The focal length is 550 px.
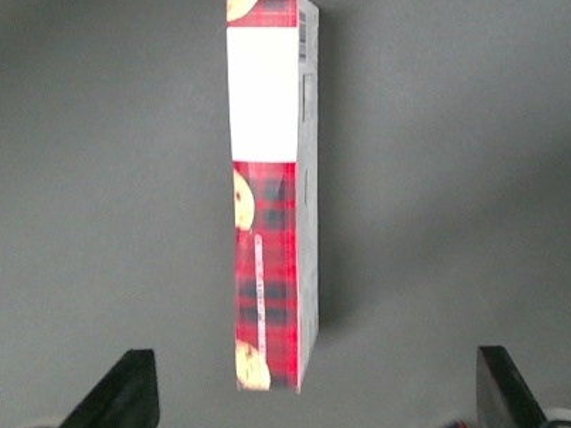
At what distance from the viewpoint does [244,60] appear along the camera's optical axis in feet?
0.966

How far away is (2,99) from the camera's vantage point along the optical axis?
43.1 centimetres

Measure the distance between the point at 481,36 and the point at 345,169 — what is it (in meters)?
0.128

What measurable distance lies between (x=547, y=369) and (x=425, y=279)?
11.1 cm

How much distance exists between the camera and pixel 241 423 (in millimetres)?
458

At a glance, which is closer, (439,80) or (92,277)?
(439,80)

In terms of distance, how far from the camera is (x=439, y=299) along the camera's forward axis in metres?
0.393

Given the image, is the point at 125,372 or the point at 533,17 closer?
the point at 125,372

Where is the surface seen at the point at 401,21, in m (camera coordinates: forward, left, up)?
(0.349, -0.077, 0.127)

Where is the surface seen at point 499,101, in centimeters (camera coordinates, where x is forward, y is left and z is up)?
(34.8, -14.2, 7.5)

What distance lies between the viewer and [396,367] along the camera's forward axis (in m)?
0.415

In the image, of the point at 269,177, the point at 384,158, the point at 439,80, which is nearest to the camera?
the point at 269,177

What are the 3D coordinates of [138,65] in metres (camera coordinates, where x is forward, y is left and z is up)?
(0.400, 0.104, 0.106)

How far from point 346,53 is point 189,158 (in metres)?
0.137

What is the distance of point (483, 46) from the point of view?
13.42 inches

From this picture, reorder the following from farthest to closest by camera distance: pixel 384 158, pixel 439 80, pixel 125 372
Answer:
1. pixel 384 158
2. pixel 439 80
3. pixel 125 372

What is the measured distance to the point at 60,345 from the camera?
1.565 feet

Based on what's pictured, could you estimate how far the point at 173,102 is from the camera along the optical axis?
401 mm

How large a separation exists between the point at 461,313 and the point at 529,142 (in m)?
0.132

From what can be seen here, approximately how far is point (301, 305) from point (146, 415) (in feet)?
0.632

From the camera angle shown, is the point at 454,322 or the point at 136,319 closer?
the point at 454,322

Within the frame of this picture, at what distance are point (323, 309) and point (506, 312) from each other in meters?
0.133

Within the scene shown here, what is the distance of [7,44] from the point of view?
0.419 m
